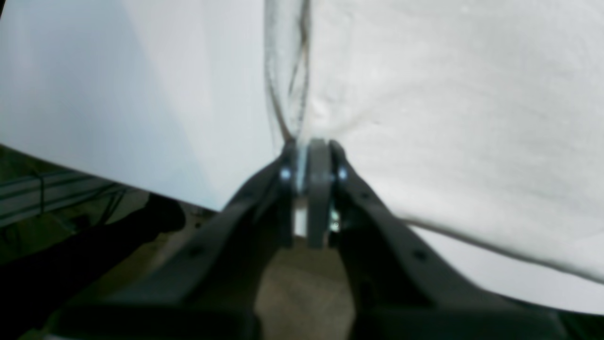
Question: depth of the point at column 104, row 82
A rough figure will do. Don't use digits.
Answer: twelve centimetres

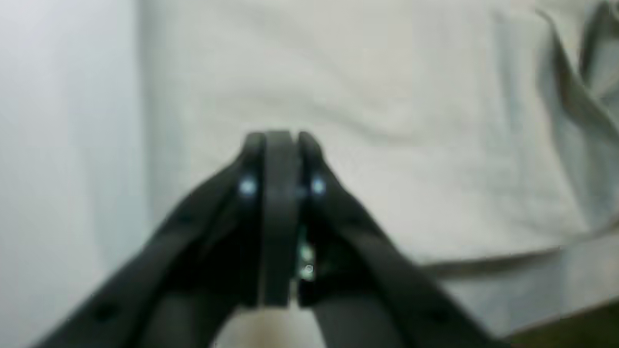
Question: depth of the point at column 534, row 68
A rough figure will do. Don't use digits.
Answer: twenty-three centimetres

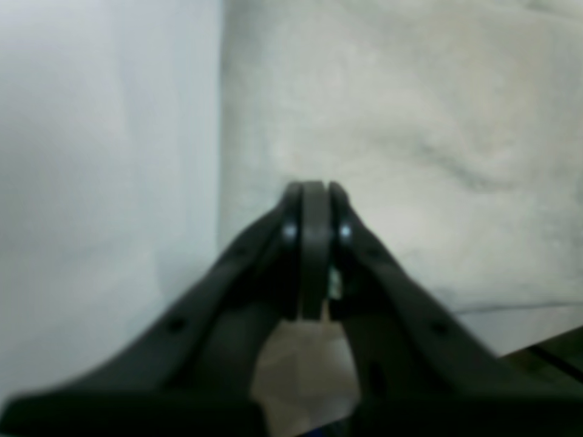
Question: depth of the point at column 158, row 224
A rough figure will do. Don't use digits.
Answer: thirteen centimetres

